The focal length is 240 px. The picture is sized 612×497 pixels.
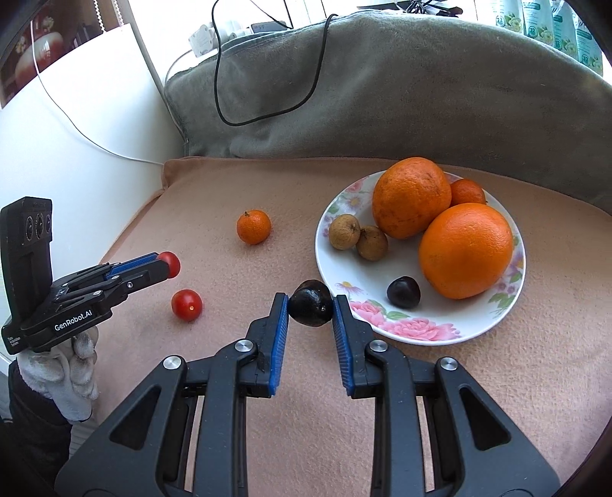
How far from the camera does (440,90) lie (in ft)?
0.539

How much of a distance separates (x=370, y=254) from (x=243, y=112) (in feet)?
0.879

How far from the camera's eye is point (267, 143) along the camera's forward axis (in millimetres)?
314

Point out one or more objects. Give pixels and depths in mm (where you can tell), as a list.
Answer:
- floral plate [401,329]: 129 mm
- loose mandarin [253,226]: 233 mm
- white wall [95,153]
- dark plum [310,308]: 110 mm

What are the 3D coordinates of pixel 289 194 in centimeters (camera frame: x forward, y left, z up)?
(29.1, 2.4, 5.9)

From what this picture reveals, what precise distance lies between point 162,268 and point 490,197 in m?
0.300

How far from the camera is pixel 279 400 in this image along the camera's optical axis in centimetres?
13.7

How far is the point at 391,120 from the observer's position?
0.210 metres

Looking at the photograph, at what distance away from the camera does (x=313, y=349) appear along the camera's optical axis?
0.161 m

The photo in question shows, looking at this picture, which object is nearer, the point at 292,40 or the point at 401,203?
the point at 401,203

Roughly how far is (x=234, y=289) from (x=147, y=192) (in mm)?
334

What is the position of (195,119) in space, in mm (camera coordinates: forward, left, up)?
(356, 207, 224)

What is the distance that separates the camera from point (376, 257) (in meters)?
0.184

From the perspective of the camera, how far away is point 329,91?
0.222 meters

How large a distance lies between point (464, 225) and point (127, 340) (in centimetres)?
34.1

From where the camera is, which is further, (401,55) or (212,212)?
(212,212)

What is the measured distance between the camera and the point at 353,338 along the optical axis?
0.084m

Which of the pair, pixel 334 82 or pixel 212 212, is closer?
pixel 334 82
